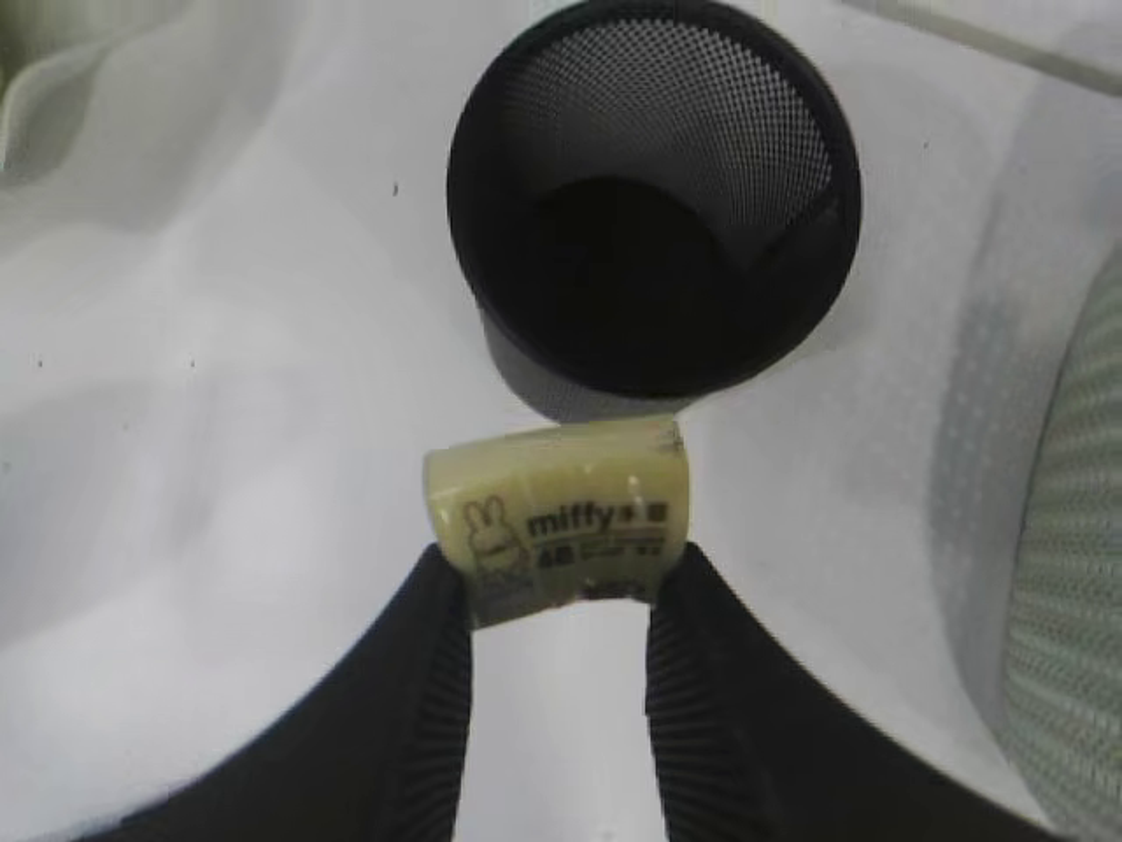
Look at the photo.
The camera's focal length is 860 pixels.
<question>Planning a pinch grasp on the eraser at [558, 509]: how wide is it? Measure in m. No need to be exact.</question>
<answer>0.02</answer>
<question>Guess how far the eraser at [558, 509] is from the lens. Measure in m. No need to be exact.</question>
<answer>0.10</answer>
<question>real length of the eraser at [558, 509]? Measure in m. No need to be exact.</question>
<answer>0.03</answer>
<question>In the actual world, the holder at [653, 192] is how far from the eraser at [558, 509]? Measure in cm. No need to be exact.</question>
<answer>19</answer>
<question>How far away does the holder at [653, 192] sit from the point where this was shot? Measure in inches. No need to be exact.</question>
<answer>11</answer>
